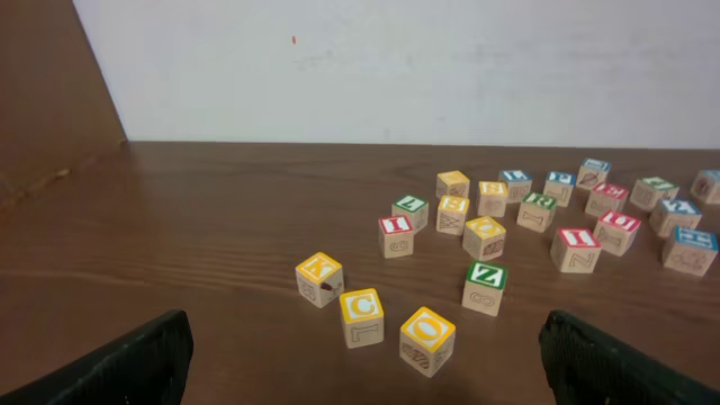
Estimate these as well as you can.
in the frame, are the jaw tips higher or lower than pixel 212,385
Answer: Higher.
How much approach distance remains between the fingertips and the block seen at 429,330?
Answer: ~12.1 cm.
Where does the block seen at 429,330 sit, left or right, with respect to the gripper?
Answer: Right.
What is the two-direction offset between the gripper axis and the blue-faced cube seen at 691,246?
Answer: 29.4 cm to the right, then 10.6 cm down.
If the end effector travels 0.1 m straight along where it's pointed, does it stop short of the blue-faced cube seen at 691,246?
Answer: Yes.
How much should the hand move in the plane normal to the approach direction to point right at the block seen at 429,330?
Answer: 4.7 cm to the right, then 12.2 cm down.
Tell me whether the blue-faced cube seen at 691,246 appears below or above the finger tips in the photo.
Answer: Above.
